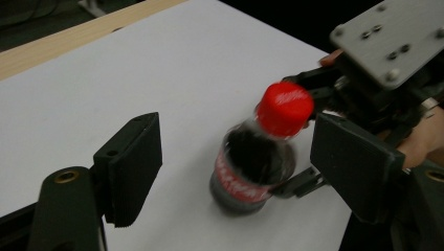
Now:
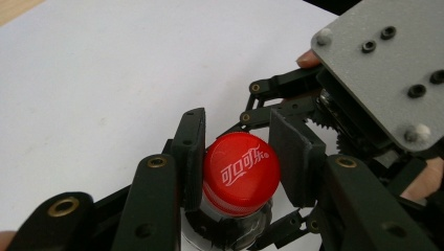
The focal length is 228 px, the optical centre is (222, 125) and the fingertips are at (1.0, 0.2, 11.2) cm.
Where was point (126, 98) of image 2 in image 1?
[172, 109]
